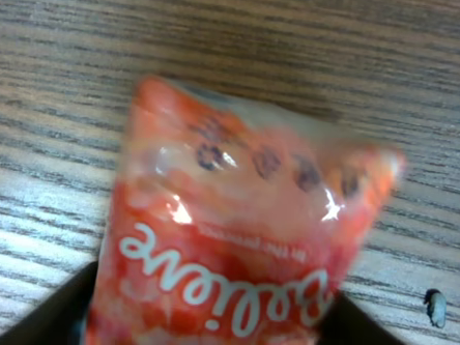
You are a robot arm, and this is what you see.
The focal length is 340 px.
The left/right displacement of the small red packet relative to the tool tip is 12 millimeters right.
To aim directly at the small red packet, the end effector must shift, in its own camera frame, up.
